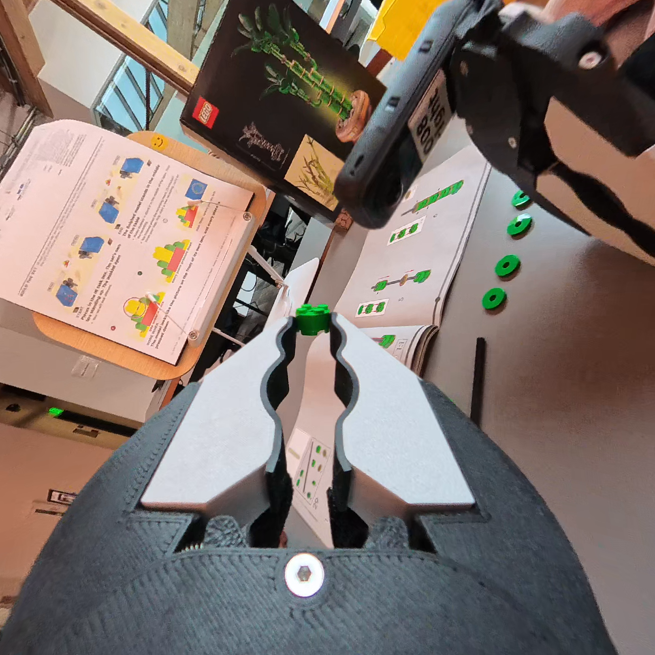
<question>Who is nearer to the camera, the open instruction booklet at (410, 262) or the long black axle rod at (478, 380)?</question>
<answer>The long black axle rod</answer>
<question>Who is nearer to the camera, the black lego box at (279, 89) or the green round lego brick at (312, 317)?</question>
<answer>The green round lego brick</answer>
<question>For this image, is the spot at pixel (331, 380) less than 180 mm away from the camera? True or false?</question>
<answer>False</answer>
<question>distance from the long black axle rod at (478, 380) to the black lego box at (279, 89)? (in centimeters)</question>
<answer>Approximately 43.9 cm</answer>
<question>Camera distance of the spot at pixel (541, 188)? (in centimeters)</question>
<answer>Approximately 18.7 cm</answer>
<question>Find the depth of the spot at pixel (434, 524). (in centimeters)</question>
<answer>Approximately 5.9 cm</answer>
